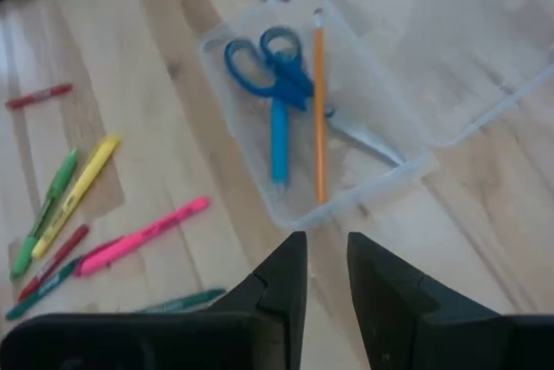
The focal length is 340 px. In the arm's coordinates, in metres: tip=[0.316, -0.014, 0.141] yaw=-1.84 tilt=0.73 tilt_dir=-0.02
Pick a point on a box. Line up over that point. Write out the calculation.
Box: pixel (398, 169)
Spot straight below the gripper: (353, 281)
Offset right in the image ≈ 0.041 m
Offset up in the image ≈ 0.089 m
Image right, in the arm's axes = (cos(yaw), sin(yaw)) = (cos(-1.84), sin(-1.84)) = (-0.266, -0.964)
Image up, in the arm's axes = (-sin(yaw), cos(yaw)) = (0.964, -0.266)
Move = offset right × image right + offset up × image up = 0.041 × (-0.266, -0.964) + 0.089 × (0.964, -0.266) = (0.075, -0.063) m
Goal = tip + move = (0.316, -0.014) + (0.075, -0.063) = (0.391, -0.077) m
Length of the move = √(0.075² + (-0.063)²) = 0.098 m
Lined up already (within 0.02 m)? 0.098 ≥ 0.02, so no
